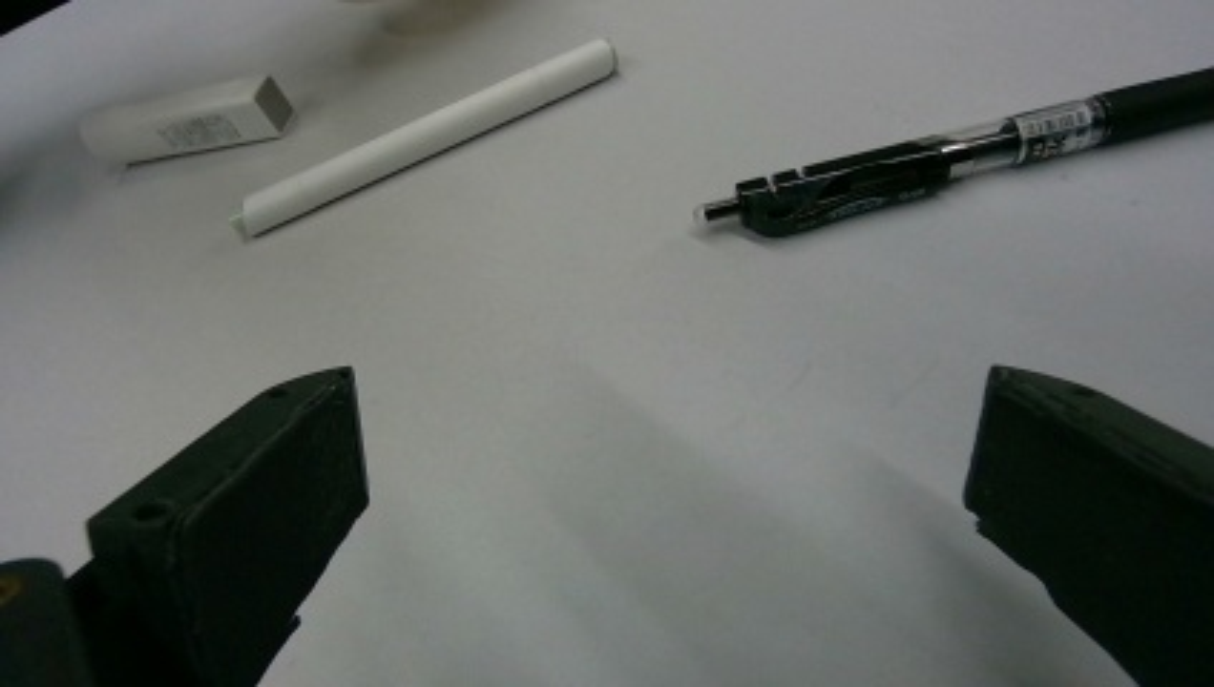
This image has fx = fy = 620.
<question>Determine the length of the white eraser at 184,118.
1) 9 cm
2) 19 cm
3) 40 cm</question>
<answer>1</answer>
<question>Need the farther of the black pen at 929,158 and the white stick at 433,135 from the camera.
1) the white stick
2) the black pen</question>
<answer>1</answer>
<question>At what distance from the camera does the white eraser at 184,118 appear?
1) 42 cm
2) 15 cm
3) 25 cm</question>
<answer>3</answer>
